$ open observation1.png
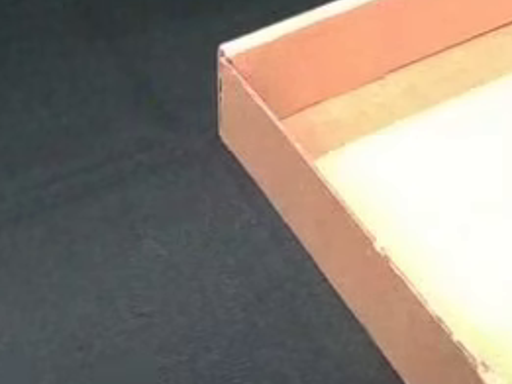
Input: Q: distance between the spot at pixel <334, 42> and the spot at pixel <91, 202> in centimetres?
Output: 9.9 centimeters.
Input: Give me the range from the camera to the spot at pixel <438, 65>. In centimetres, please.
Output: 30.6 centimeters.
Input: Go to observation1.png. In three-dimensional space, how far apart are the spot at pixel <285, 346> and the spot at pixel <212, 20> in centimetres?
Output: 14.9 centimeters.
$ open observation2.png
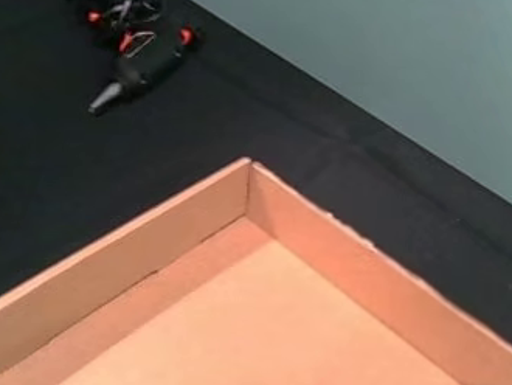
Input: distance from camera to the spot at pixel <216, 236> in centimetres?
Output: 33.7 centimeters.
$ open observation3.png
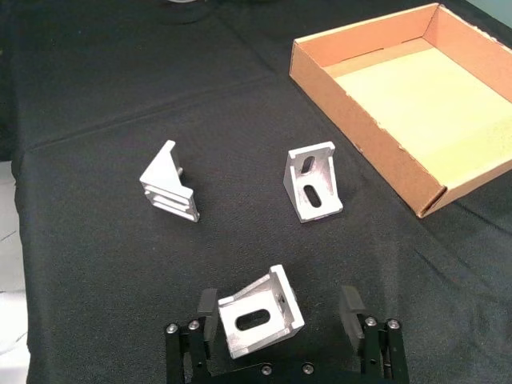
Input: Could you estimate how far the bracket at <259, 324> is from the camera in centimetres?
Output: 19.8 centimeters.
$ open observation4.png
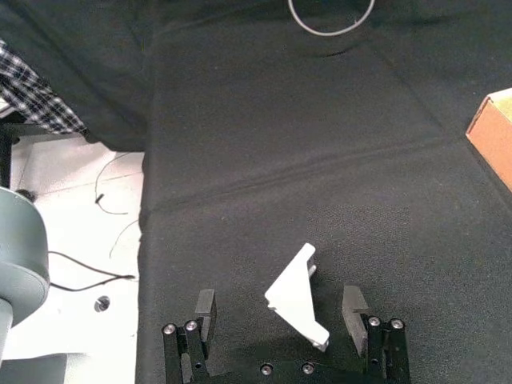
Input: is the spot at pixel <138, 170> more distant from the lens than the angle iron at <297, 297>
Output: Yep.
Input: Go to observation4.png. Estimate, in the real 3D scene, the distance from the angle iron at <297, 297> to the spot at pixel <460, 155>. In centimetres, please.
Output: 17.6 centimeters.
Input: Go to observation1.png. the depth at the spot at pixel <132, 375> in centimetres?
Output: 22.2 centimeters.
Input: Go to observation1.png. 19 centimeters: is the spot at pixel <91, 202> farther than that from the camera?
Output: Yep.
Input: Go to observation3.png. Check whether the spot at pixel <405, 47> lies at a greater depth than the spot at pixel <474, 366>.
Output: Yep.
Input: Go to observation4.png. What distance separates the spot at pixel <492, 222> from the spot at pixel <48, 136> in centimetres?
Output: 173.4 centimeters.
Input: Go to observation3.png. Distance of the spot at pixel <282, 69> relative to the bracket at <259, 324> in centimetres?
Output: 26.4 centimeters.
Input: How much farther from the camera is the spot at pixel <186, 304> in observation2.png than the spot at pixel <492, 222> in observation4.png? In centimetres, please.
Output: 9.2 centimeters.
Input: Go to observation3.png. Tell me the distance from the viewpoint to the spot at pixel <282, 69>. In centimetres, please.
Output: 34.5 centimeters.
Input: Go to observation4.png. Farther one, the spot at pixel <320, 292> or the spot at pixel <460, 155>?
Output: The spot at pixel <460, 155>.
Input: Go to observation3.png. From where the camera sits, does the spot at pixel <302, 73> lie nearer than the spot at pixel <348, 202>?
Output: Nope.
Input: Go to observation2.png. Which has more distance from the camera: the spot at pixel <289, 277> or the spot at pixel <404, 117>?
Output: The spot at pixel <404, 117>.
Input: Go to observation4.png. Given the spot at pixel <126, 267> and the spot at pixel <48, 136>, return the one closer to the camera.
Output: The spot at pixel <126, 267>.
